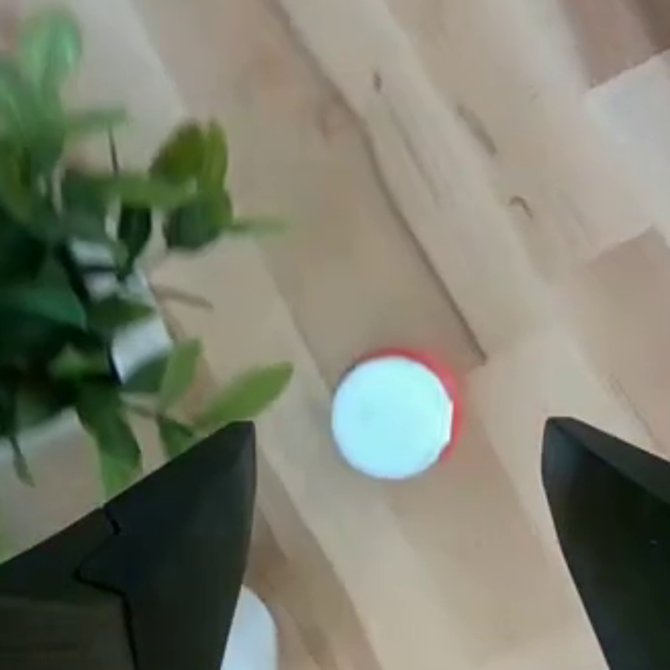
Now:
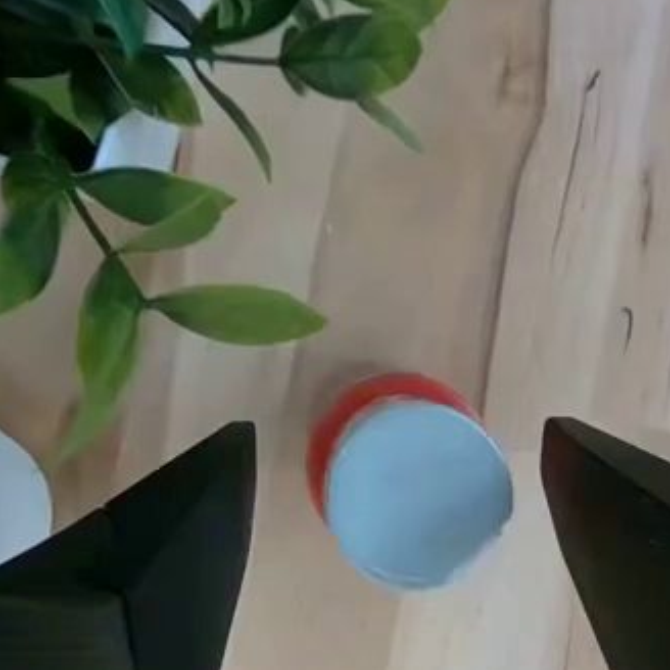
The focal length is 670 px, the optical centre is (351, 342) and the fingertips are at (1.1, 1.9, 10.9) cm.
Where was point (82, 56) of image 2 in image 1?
[67, 330]
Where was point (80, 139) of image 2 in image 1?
[103, 373]
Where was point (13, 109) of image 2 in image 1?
[62, 385]
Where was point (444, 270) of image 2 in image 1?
[377, 266]
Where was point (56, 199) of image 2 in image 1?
[113, 411]
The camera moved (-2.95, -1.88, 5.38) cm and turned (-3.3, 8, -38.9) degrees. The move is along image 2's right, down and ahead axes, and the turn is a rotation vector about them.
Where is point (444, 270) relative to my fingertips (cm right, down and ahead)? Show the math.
In image 1: (377, 266)
Lens distortion: small
Corrected for the turn = (377, 266) rotated by (3.3, -8, 38.9) degrees = (345, 232)
Parallax in x = 345 - 444 = -99 px
Pixels from centre = 345 - 351 = -6 px
Depth = (focal length * move right - pixels from centre * move ahead) / parallax = (670 * (-2.95) - (-6) * 5.38) / (-99) = (-1976.5 - (-32.28)) / (-99) = -1944.22 / (-99) = 19.6 cm
Right of the camera = (x - centre x) * depth / focal length = (444 - 351) * 19.6 / 670 = 2.7 cm
Down from the camera = (y - centre y) * depth / focal length = (270 - 342) * 19.6 / 670 = -2.1 cm
Offset = (right, down, depth) - fingertips = (2.7, -2.1, 19.6) - (1.1, 1.9, 10.9) = (1.6, -4.0, 8.7) cm
Between the fingers? no
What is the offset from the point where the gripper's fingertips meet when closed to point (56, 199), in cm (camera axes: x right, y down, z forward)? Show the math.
In image 1: (113, 411)
Lens distortion: small
Corrected for the turn = (113, 411) rotated by (3.3, -8, 38.9) degrees = (31, 171)
Parallax in y = 171 - 199 = -28 px
Pixels from centre = 171 - 342 = -171 px
Depth = (focal length * move down - pixels from centre * move ahead) / parallax = (670 * (-1.88) - (-171) * 5.38) / (-28) = (-1259.6 - (-919.98)) / (-28) = -339.62 / (-28) = 12.1 cm
Right of the camera = (x - centre x) * depth / focal length = (56 - 351) * 12.1 / 670 = -5.3 cm
Down from the camera = (y - centre y) * depth / focal length = (199 - 342) * 12.1 / 670 = -2.6 cm
Offset = (right, down, depth) - fingertips = (-5.3, -2.6, 12.1) - (1.1, 1.9, 10.9) = (-6.4, -4.5, 1.2) cm
Between the fingers? no
